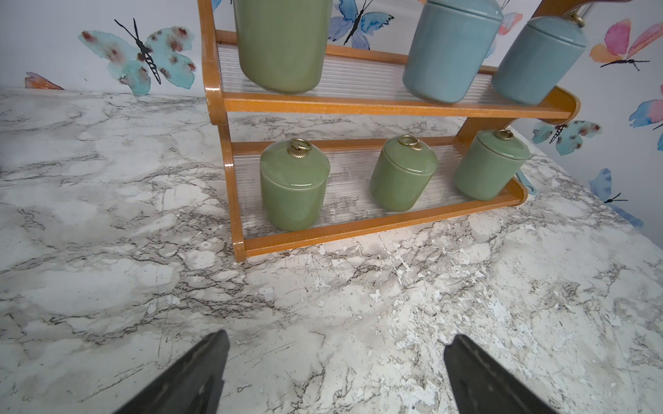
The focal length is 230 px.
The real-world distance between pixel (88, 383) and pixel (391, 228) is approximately 318mm.
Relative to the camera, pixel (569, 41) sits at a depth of 273mm.
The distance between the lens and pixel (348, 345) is 235mm.
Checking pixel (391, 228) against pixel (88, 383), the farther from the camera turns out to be pixel (391, 228).
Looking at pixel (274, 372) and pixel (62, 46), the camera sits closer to pixel (274, 372).
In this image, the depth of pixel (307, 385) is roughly 207mm.
